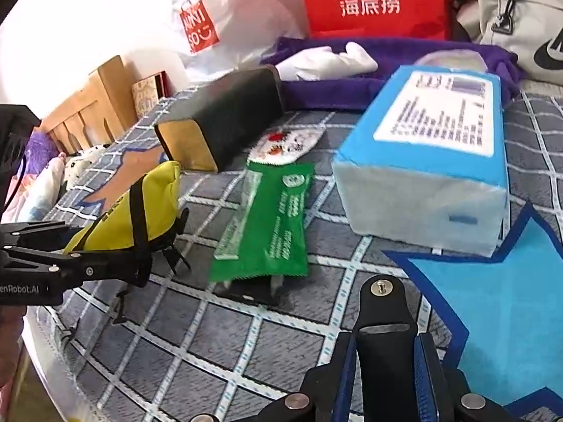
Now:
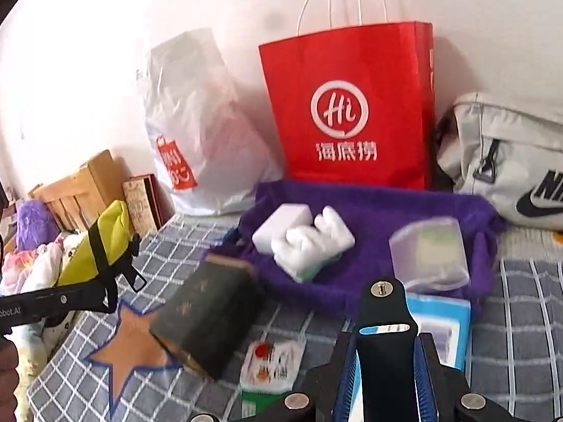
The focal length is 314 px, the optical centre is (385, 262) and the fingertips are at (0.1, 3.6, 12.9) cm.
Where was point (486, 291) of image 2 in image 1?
[510, 106]
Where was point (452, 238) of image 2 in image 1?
[475, 60]
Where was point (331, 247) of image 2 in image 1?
[354, 66]
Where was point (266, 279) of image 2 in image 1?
[287, 89]
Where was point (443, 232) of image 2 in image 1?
[466, 58]
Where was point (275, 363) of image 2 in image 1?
[289, 142]
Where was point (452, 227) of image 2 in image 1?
[476, 56]
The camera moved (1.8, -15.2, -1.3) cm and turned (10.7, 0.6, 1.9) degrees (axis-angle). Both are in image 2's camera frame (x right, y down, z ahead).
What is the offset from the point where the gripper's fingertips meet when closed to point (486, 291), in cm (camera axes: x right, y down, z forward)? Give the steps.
In image 1: (510, 106)
Lens distortion: too large to triangulate
Estimated depth ≈ 29.2 cm
Right of the camera ≈ 9.8 cm
Down from the camera ≈ 2.8 cm
From the fingertips = (right, down, depth) - fingertips = (9.8, 2.8, 29.2) - (0.1, 3.6, 12.9) = (9.7, -0.8, 16.3) cm
Would the fingertips close on that exact spot? no
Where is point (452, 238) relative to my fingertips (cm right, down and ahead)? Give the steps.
In image 1: (475, 60)
Lens distortion: too large to triangulate
Estimated depth ≈ 35.1 cm
Right of the camera ≈ 7.7 cm
Down from the camera ≈ -2.7 cm
From the fingertips = (right, down, depth) - fingertips = (7.7, -2.7, 35.1) - (0.1, 3.6, 12.9) = (7.6, -6.3, 22.2) cm
Would the fingertips close on that exact spot? no
